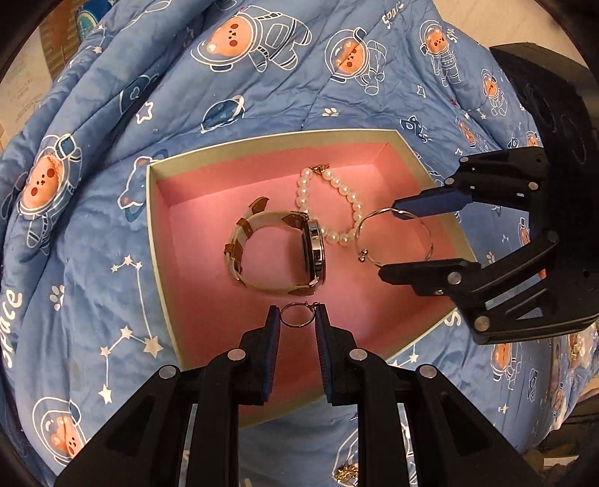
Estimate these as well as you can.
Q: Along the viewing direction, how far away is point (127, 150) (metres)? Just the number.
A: 0.153
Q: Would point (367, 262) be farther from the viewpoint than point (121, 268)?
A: yes
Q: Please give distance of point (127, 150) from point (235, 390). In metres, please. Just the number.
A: 0.215
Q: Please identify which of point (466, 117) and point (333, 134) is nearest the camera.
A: point (333, 134)
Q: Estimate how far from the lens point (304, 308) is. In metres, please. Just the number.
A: 0.151
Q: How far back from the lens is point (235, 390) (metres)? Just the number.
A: 0.065
